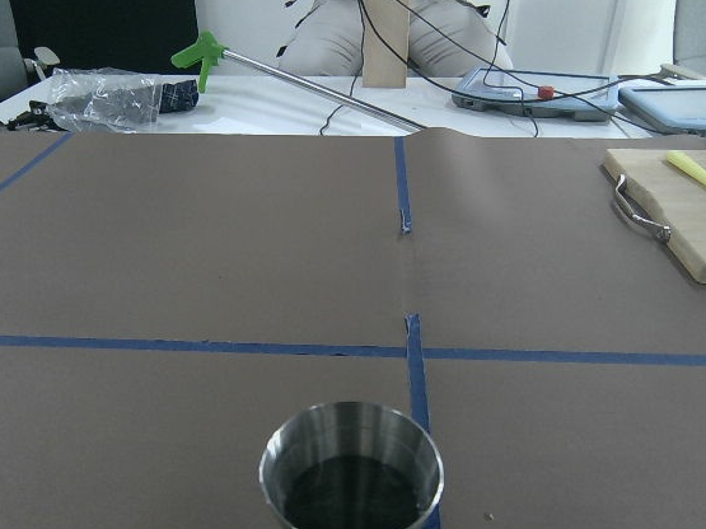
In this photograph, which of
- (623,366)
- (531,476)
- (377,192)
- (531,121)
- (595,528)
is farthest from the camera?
(531,121)

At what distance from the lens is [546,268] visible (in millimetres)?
457

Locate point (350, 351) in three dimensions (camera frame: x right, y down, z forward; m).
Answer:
(-0.002, 0.055, 0.372)

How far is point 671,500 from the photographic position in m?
0.279

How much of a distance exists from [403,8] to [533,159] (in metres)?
0.688

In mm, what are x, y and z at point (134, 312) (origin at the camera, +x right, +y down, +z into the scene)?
(-153, 33, 409)

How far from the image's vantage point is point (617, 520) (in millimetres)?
269

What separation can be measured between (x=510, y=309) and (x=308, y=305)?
5.53 inches

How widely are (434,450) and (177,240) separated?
1.258 ft

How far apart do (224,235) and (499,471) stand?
305mm

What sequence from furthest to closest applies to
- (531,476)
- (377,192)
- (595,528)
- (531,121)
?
(531,121) > (377,192) > (531,476) > (595,528)

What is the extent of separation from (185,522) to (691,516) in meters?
0.233

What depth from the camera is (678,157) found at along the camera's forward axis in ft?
1.927

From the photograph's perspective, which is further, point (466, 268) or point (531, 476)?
point (466, 268)

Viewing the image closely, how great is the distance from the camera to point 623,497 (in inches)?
11.02

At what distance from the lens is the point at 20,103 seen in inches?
46.96

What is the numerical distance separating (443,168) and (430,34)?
1051 mm

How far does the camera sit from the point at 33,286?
1.429ft

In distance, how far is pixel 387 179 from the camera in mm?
602

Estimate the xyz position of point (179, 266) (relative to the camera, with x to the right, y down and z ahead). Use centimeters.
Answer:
(-13.5, 0.2, 46.0)

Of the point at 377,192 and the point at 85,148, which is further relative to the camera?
the point at 85,148

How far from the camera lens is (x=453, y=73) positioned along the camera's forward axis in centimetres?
150.5

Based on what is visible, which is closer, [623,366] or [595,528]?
[595,528]
